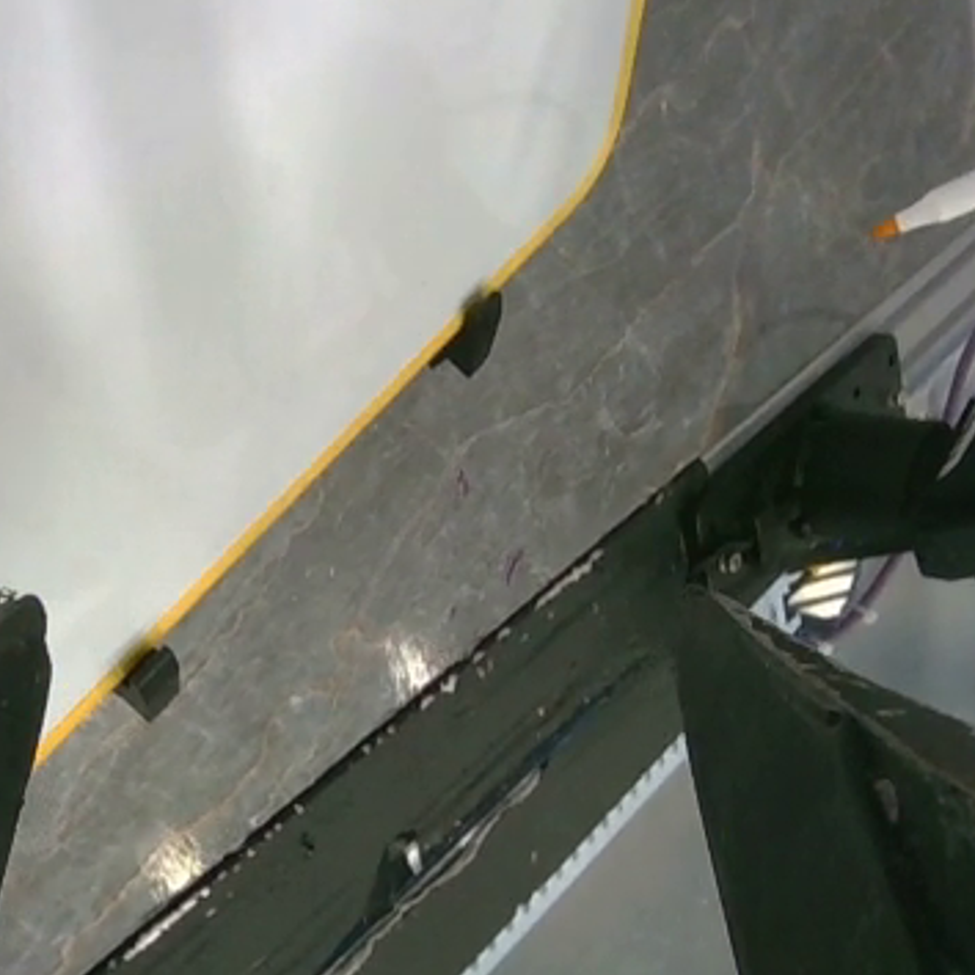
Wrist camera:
The marker sideways from the fingers: how far? A rough figure will do. Reply in plain English.
Roughly 14cm right for the marker.
How far ahead of your fingertips is the marker, counting only the way the gripper faces? A rough figure will do. Reply in plain English.
The marker: 13cm.
